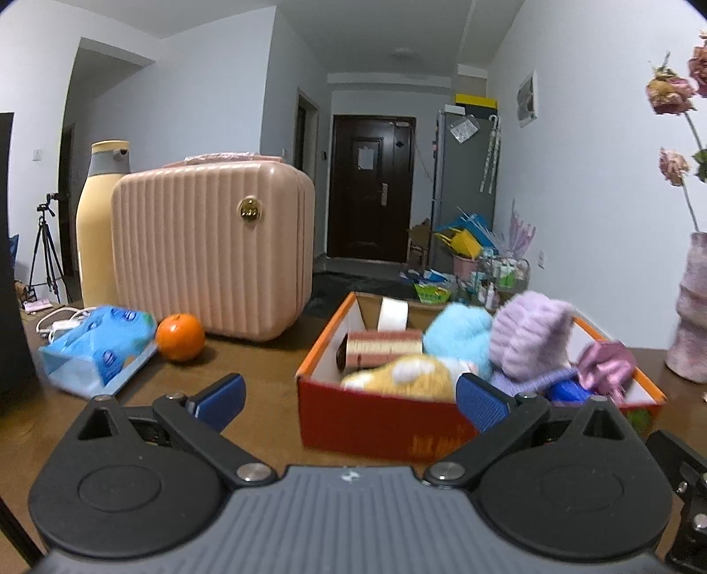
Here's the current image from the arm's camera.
1. Relative to the camera, is the spot at [185, 257] nearer than the spot at [407, 348]? (Y/N)
N
2. Relative to the camera, is the spot at [158, 151] nearer than the spot at [519, 291]? (Y/N)
N
3. Relative to the camera, is the spot at [376, 234] nearer than the spot at [251, 193]? (Y/N)
N
4. Estimate how far the spot at [407, 348] lies from the spot at [519, 291] in the physical scene. (in centimetres) A rough figure will do. Spell it out.
one hundred eighty-one centimetres
5. Quick sanity check: the spot at [482, 253] more than 96 centimetres out from the camera? (Y/N)
Y
6. Measure the straight-line distance from the spot at [251, 193] to the spot at [185, 257]. (in centimetres) A rough figure will do. Spell it out.
thirteen centimetres
